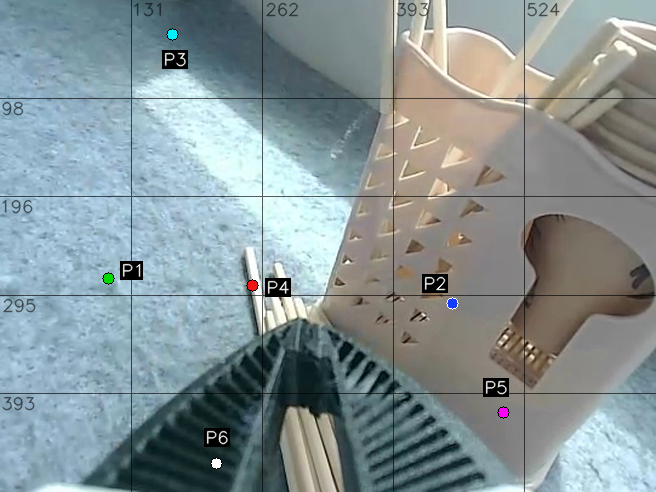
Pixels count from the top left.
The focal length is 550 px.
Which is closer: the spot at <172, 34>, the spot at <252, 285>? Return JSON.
{"result": "spot at <252, 285>"}

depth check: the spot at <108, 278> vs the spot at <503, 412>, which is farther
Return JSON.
{"result": "spot at <108, 278>"}

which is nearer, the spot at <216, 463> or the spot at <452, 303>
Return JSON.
{"result": "spot at <216, 463>"}

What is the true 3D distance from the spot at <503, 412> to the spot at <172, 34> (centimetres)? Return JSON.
{"result_cm": 52.6}

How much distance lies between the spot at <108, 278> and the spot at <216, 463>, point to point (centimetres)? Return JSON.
{"result_cm": 22.7}

